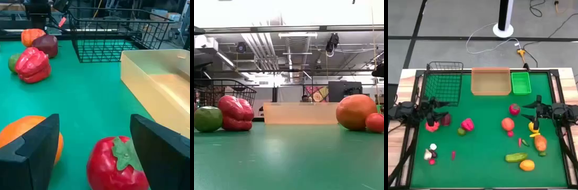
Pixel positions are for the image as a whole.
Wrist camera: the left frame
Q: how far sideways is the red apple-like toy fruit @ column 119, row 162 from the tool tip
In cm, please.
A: right 2.3 cm
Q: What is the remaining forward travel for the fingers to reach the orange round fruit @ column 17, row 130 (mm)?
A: about 63 mm
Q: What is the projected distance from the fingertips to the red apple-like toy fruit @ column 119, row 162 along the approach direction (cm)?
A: about 3.0 cm
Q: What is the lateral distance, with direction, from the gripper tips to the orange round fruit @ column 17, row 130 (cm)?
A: left 8.1 cm
